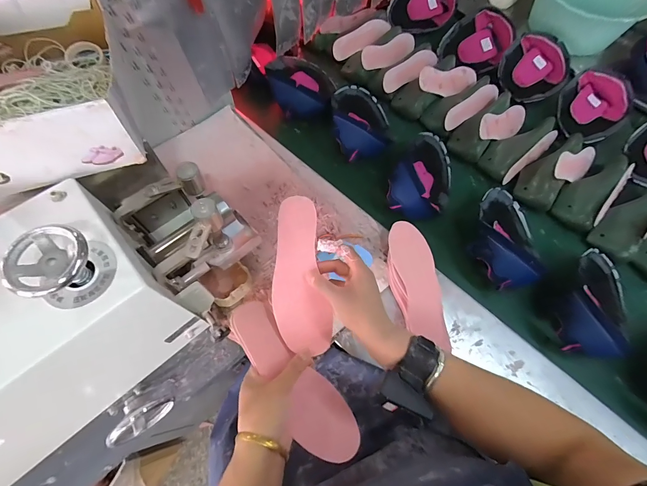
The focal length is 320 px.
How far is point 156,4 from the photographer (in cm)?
53.0

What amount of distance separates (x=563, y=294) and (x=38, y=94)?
80.5 cm

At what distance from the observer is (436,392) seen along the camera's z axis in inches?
14.23

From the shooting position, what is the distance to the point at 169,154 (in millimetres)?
708

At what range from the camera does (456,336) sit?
58.5 cm

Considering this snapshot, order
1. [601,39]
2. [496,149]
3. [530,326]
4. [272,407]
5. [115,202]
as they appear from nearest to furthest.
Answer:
[272,407], [115,202], [530,326], [496,149], [601,39]

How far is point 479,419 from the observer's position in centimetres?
33.8

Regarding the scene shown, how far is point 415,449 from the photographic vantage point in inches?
16.46

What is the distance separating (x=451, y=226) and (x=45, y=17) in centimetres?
75.0

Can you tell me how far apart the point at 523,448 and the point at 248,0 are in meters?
0.855

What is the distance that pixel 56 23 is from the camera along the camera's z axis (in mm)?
426

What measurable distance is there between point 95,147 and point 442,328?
568 mm

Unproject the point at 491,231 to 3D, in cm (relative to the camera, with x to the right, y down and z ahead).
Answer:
(31.3, -2.1, 59.0)

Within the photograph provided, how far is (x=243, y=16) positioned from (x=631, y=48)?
1.152 meters

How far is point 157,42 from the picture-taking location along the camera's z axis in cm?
57.0

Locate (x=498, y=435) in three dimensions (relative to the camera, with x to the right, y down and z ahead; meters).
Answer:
(0.183, 0.201, 0.330)

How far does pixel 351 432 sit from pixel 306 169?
537 mm

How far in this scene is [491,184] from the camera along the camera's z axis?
0.761 metres

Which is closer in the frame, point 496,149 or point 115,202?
point 115,202

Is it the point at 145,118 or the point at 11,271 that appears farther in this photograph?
the point at 145,118

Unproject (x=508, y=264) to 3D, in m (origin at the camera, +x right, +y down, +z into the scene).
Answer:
(0.344, 0.041, 0.590)

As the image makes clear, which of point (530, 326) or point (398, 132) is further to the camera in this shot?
point (398, 132)

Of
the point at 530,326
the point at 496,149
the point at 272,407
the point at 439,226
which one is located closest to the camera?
the point at 272,407
